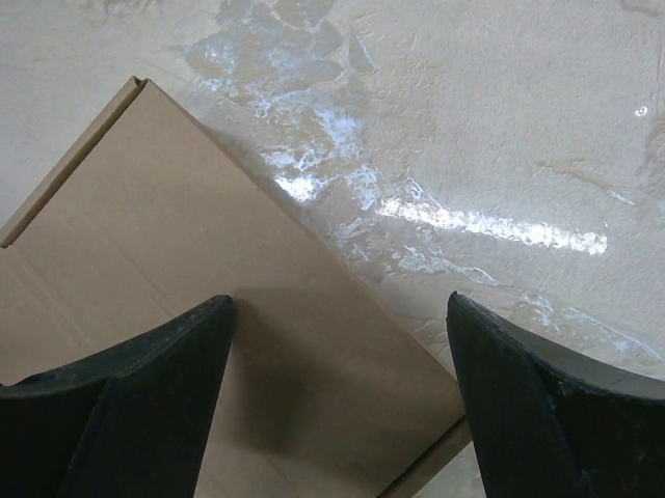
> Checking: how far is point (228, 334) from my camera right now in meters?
0.146 m
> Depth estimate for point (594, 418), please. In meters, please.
0.063 m
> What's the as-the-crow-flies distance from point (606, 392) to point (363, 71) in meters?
0.178 m
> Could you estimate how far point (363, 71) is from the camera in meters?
0.198 m
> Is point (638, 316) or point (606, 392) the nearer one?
point (606, 392)
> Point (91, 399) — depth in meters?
0.067 m
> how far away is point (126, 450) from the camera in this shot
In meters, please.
0.078 m
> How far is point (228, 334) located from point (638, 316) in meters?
0.174 m
